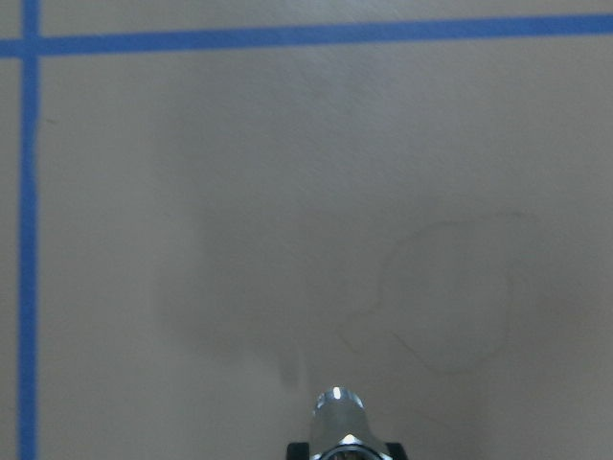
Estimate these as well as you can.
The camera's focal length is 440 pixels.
**Question:** Depth of the spot at pixel (4, 92) from the viewer? [inches]
**Answer:** 8.9

**Question:** I want to know how far the spot at pixel (147, 236) is from the camera. [inches]
**Answer:** 8.6

**Question:** For this image, is the spot at pixel (365, 204) less than 4 in away from the camera? Return a boolean.
**Answer:** false

**Question:** Work out how far the spot at pixel (26, 382) is from the camera's viewpoint. [inches]
**Answer:** 8.6

**Question:** camera to the spot at pixel (402, 368) distance pls
[inches]
**Answer:** 8.2

**Question:** The spot at pixel (402, 368) to the spot at pixel (102, 445), how far? [inches]
**Answer:** 5.9

**Question:** Report the depth value at the spot at pixel (522, 315). [inches]
**Answer:** 8.2

